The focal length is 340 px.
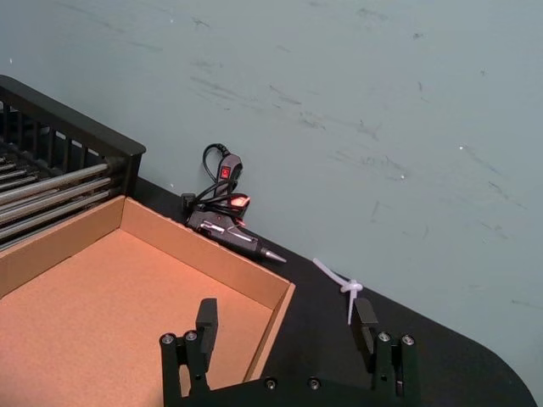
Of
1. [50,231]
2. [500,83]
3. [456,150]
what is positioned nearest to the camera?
[50,231]

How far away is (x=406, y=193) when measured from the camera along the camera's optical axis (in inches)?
14.66

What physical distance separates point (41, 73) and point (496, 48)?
1.857 ft

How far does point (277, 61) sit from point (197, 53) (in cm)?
10.0

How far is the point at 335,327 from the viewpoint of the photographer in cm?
35.0

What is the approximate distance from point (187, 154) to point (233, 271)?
0.607ft

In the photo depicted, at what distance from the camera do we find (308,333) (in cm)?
33.0

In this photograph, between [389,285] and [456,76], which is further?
[389,285]

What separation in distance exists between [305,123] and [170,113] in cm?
17.8

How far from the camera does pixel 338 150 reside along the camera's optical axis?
14.88 inches

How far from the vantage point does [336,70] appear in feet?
1.149

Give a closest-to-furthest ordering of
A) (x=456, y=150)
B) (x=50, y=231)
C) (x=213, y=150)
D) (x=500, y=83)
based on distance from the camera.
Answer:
(x=50, y=231) → (x=500, y=83) → (x=456, y=150) → (x=213, y=150)

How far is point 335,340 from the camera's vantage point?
1.097 ft

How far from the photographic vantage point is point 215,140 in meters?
0.420

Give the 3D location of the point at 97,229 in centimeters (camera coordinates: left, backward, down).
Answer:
(17.3, -32.8, 2.1)

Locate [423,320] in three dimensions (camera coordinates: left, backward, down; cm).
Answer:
(-18.6, -41.2, 14.0)

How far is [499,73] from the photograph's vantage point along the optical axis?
309mm

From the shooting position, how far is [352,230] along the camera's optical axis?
1.334ft

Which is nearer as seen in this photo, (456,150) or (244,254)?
(456,150)

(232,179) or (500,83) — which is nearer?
(500,83)

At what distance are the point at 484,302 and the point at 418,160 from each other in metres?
0.190

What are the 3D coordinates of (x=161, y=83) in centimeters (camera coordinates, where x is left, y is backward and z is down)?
(14.1, -41.8, -15.7)

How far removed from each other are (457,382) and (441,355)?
3.2 centimetres
